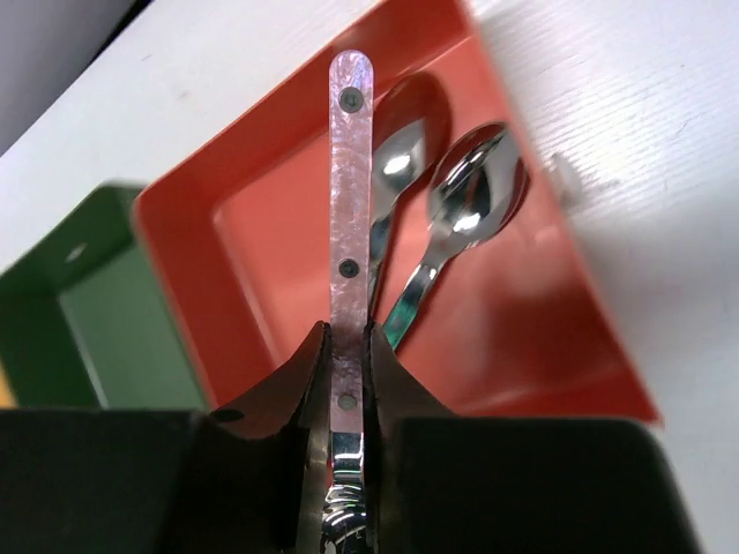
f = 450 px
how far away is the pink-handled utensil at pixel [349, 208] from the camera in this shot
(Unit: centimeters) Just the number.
12.7
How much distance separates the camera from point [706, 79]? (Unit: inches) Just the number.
7.0
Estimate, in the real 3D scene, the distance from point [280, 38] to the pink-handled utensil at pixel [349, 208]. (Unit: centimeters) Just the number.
18.4
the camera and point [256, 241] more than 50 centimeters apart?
no
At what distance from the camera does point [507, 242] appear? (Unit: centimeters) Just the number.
21.8
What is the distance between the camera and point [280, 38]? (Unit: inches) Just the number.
10.2
